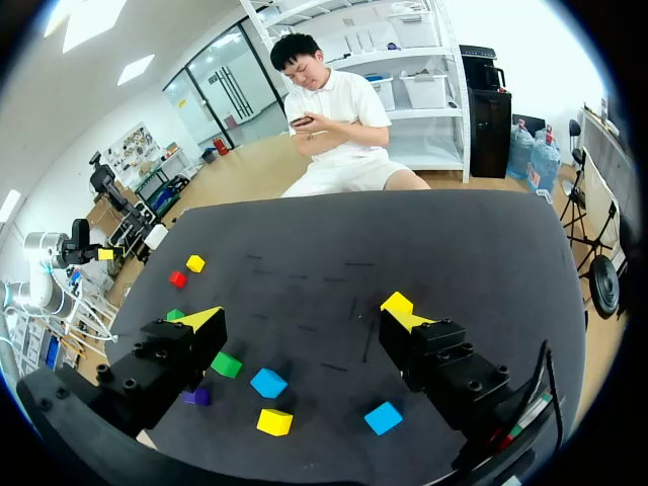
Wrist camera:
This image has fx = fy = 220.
Input: Along the viewing direction, how far away is the point at [178, 247]? (in feet) A rough figure will do. Tell me briefly.
Output: Looks like 2 feet.
Input: Along the viewing direction, how far away is the point at [210, 158]? (in feet) A rough figure will do. Tell me briefly.
Output: Looks like 14 feet.
Input: Along the viewing direction, how far away is the point at [175, 111]? (in feet) A rough figure will do. Tell me briefly.
Output: Looks like 12 feet.
Input: Along the viewing direction, how far away is the point at [146, 136]? (in feet) A rough figure will do. Tell me briefly.
Output: Looks like 11 feet.
Input: Along the viewing direction, how far away is the point at [262, 119]? (in feet) A rough figure will do. Tell me briefly.
Output: Looks like 11 feet.
Input: I'm wondering how far the point at [175, 111] is from the point at [293, 395]. (in feet) A rough figure will do. Tell me briefly.
Output: ~19 feet
